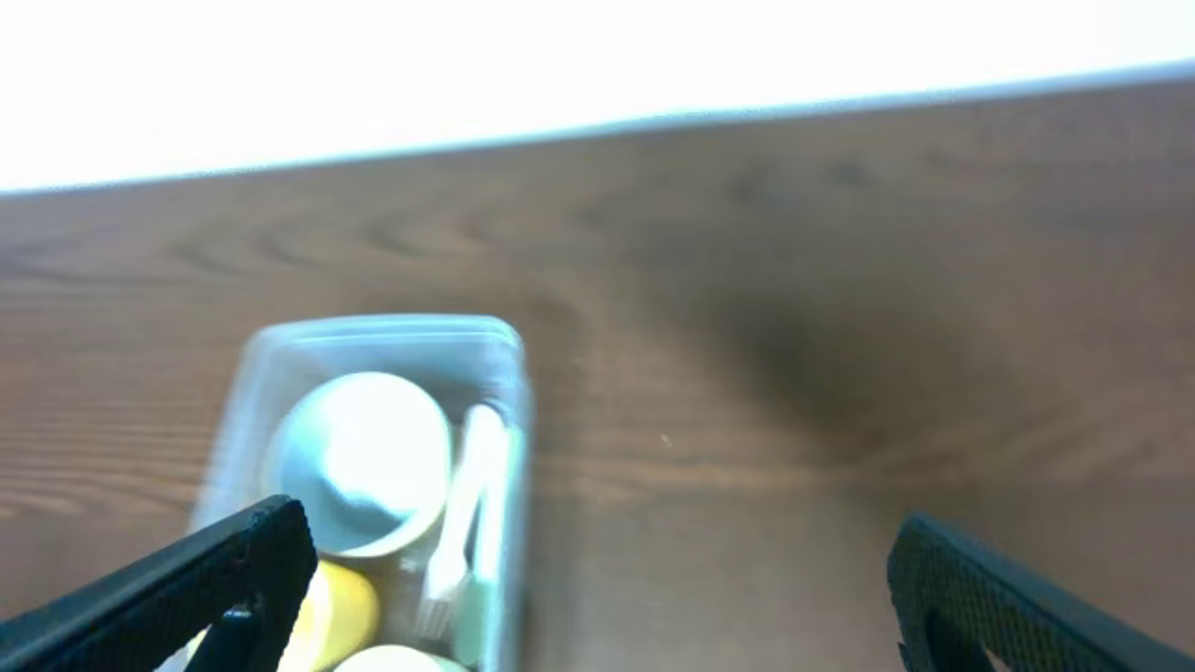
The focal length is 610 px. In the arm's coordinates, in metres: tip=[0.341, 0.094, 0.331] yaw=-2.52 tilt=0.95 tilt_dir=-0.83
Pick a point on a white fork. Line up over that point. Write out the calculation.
White fork: at (482, 435)
Spot straight below the gripper: (681, 641)
Error right in the image ≈ -0.134 m
Error up in the image ≈ 0.134 m
Image right, in the arm's axes = (cos(yaw), sin(yaw)) = (cos(-2.52), sin(-2.52)) = (-0.813, -0.582)
Image up, in the arm's axes = (-sin(yaw), cos(yaw)) = (0.582, -0.813)
Move = error right · image right + error up · image up = -0.134 · (-0.813, -0.582) + 0.134 · (0.582, -0.813) = (0.187, -0.031) m
New position = tip + move = (0.341, 0.094) + (0.187, -0.031) = (0.528, 0.063) m
Distance to move = √(0.187² + (-0.031)²) = 0.190 m
Already lined up (within 0.02 m)? 0.190 ≥ 0.02, so no
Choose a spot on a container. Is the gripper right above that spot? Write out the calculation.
Container: at (454, 353)
Spot straight below the gripper: (681, 641)
Error right in the image ≈ -0.146 m
Error up in the image ≈ 0.182 m
Image right, in the arm's axes = (cos(yaw), sin(yaw)) = (cos(-2.52), sin(-2.52)) = (-0.813, -0.582)
Image up, in the arm's axes = (-sin(yaw), cos(yaw)) = (0.582, -0.813)
Move = error right · image right + error up · image up = -0.146 · (-0.813, -0.582) + 0.182 · (0.582, -0.813) = (0.225, -0.063) m
New position = tip + move = (0.341, 0.094) + (0.225, -0.063) = (0.566, 0.031) m
Distance to move = √(0.225² + (-0.063)²) = 0.234 m
Lined up (within 0.02 m)? 0.234 ≥ 0.02, so no
